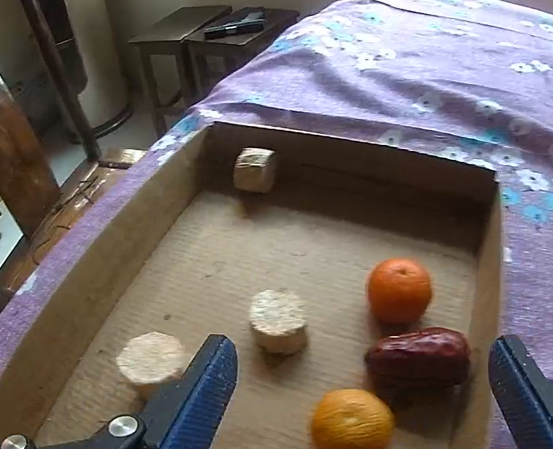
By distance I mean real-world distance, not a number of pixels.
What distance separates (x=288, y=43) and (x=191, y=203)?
24.8cm

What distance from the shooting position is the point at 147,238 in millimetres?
256

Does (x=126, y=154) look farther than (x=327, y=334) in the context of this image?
Yes

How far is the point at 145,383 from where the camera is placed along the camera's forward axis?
0.168m

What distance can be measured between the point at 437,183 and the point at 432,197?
0.011m

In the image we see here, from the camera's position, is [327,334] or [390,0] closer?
[327,334]

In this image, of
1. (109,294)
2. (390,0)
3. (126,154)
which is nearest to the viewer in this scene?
(109,294)

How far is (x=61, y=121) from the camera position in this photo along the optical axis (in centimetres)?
193.1

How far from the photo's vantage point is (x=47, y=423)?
0.597ft

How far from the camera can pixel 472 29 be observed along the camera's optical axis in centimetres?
49.0

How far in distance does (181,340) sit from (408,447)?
4.91 inches

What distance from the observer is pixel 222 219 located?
0.274 meters

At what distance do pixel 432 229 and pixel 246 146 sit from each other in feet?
0.460

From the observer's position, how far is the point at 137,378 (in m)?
0.169

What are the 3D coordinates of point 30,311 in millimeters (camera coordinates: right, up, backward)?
(-164, -54, -234)

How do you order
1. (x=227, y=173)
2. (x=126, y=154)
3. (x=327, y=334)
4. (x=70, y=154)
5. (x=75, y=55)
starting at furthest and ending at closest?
(x=70, y=154)
(x=75, y=55)
(x=126, y=154)
(x=227, y=173)
(x=327, y=334)

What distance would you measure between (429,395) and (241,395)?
8.9 centimetres

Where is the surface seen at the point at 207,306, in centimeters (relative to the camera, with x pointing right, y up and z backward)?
(-3.9, -4.5, -22.6)

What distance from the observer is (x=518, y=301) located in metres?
0.207

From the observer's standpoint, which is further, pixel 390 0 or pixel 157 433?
pixel 390 0

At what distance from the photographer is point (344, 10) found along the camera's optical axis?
0.515m

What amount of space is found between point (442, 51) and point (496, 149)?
0.199 metres

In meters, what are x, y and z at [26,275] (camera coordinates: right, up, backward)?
(-0.434, -0.083, -0.617)
